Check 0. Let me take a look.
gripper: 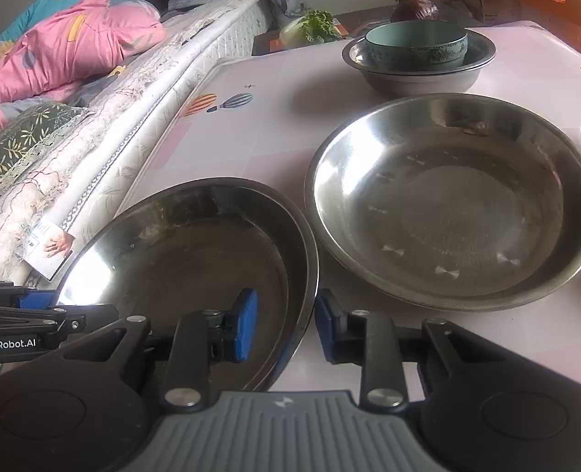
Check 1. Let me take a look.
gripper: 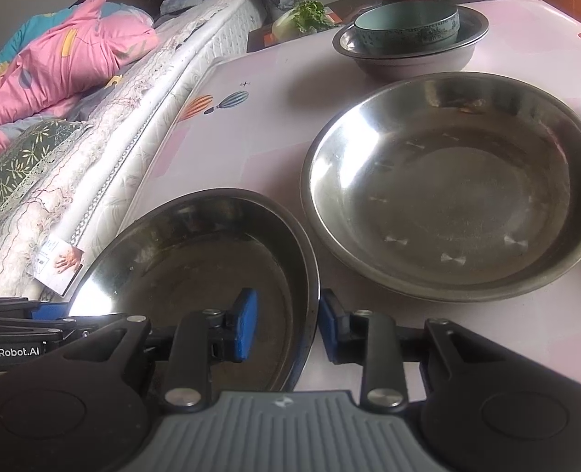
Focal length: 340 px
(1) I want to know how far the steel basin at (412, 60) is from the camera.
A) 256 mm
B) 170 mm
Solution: A)
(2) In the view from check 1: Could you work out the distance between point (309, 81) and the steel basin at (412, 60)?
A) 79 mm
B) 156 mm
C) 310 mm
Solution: B)
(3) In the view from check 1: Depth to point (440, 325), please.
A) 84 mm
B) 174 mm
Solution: A)
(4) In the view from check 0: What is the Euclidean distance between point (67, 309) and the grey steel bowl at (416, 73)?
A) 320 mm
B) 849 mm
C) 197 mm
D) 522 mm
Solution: A)
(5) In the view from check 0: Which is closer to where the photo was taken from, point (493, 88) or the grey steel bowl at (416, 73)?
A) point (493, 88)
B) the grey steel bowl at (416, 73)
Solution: B)
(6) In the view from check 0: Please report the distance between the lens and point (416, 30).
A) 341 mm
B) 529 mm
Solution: A)
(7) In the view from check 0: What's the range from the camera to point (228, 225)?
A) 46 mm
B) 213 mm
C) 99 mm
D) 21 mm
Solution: B)
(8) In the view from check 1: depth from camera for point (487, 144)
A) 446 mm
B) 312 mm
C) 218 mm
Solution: C)
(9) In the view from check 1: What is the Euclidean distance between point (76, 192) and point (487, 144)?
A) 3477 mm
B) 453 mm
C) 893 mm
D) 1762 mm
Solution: B)
